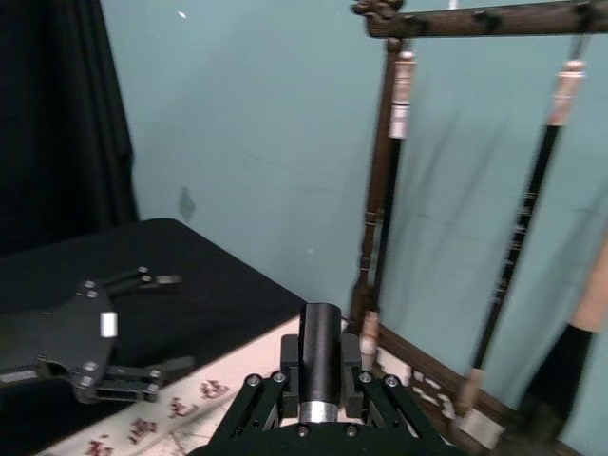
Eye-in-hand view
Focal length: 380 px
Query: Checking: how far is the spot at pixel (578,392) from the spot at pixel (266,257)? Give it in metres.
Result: 0.434
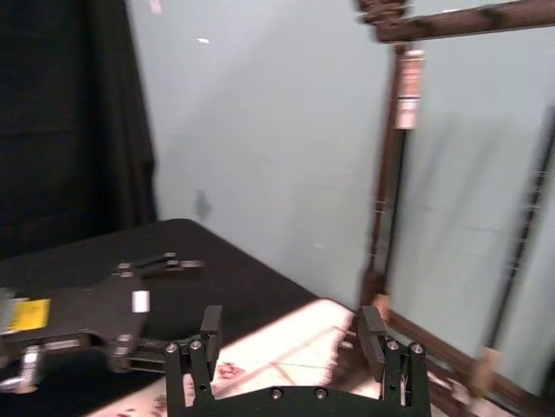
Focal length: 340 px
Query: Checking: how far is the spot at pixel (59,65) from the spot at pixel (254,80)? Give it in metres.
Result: 0.466
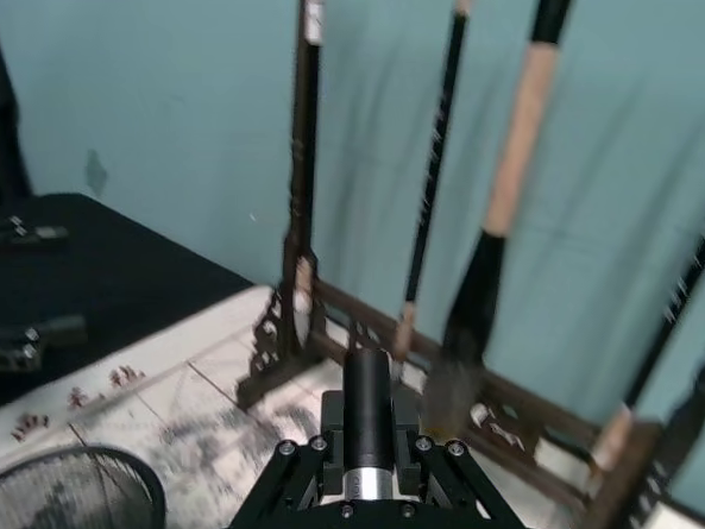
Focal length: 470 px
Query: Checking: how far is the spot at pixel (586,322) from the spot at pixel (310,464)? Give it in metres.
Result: 0.279
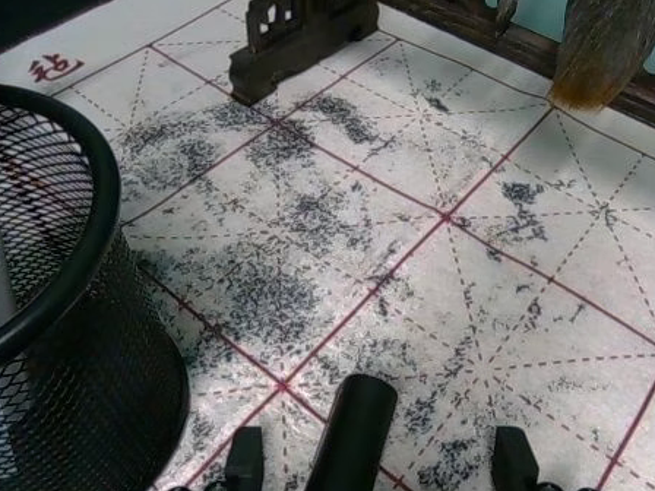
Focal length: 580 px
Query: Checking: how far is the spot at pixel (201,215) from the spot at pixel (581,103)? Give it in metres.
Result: 0.153
